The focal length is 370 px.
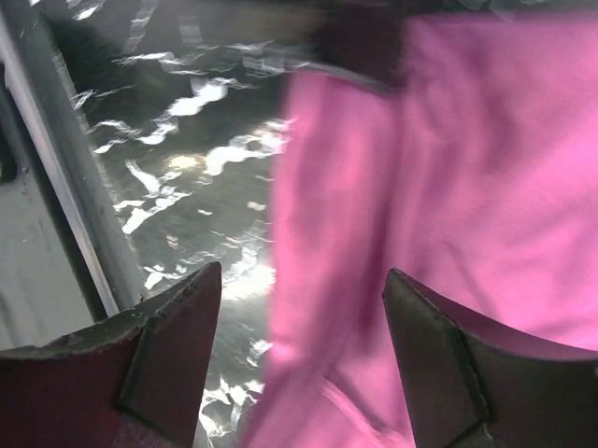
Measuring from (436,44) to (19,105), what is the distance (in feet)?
0.768

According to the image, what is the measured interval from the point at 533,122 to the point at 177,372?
0.175m

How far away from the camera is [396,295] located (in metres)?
0.132

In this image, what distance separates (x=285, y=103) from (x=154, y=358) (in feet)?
0.451

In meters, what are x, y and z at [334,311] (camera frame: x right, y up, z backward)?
(0.016, -0.042, -0.187)

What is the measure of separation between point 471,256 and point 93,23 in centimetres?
23.3

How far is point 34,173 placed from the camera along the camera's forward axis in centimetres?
21.8

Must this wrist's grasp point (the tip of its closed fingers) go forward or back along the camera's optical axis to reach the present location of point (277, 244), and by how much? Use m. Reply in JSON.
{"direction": "forward", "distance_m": 0.041}

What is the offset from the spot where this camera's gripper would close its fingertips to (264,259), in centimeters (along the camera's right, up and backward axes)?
(-1.9, 0.3, -4.7)

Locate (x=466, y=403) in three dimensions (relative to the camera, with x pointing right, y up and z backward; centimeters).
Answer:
(3.4, -3.6, -7.5)

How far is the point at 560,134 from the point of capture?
16.1 centimetres

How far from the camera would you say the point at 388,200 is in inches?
7.00

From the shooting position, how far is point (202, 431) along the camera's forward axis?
219 mm

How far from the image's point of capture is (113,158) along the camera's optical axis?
0.206 metres

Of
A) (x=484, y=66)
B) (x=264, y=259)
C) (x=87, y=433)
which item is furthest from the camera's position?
(x=264, y=259)

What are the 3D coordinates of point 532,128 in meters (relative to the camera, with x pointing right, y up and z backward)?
(0.103, 0.045, -0.163)

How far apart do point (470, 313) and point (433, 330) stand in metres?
0.011

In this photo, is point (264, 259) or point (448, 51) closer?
point (448, 51)

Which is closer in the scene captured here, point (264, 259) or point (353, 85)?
point (353, 85)

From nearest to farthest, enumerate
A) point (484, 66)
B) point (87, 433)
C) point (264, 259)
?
point (87, 433)
point (484, 66)
point (264, 259)

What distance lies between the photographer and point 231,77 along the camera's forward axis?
0.187 meters

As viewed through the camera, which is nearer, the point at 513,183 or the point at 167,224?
the point at 513,183

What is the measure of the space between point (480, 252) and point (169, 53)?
188 mm

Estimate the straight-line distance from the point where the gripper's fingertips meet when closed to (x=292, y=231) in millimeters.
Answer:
40

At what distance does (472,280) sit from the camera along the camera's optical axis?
177 mm

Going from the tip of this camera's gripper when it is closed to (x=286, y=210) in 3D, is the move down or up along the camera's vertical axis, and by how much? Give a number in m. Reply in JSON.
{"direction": "up", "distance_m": 0.028}

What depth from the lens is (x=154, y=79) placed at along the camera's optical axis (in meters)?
0.195
